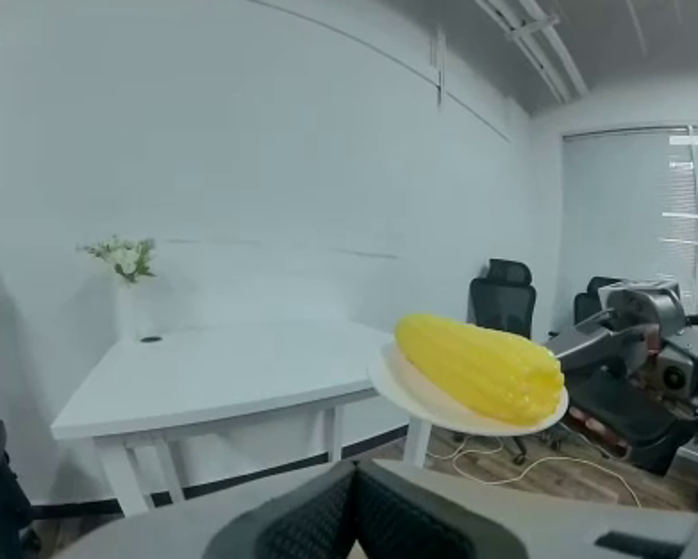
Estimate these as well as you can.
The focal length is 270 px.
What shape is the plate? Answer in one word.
Round
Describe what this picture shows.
A robot gripper camera views a room with a white table, a vase of flowers, a large yellow corn on a plate, black office chairs and a robot arm.
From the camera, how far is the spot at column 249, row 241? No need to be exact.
102 centimeters.
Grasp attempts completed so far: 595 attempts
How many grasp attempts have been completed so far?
595 attempts
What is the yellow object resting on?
The yellow object is resting on a white plate.
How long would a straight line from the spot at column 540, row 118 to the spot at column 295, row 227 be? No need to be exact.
272 centimeters.
